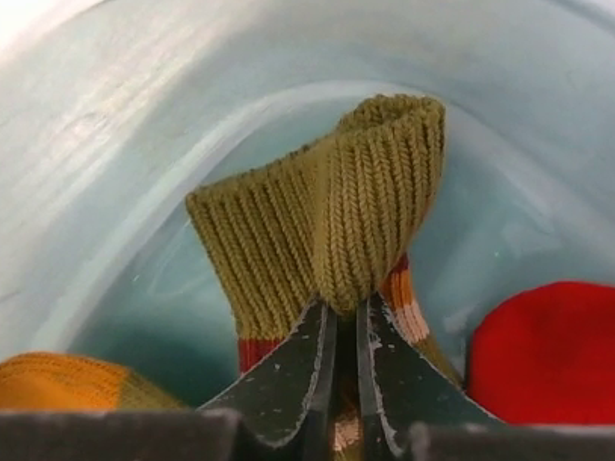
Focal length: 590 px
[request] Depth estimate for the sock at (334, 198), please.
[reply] ~0.123 meters.
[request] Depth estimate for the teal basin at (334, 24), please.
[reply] ~0.139 meters.
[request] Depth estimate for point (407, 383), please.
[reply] ~0.088 meters.
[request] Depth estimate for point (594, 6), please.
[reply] ~0.132 meters.
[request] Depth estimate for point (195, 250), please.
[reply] ~0.156 meters.
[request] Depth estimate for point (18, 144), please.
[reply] ~0.152 meters.
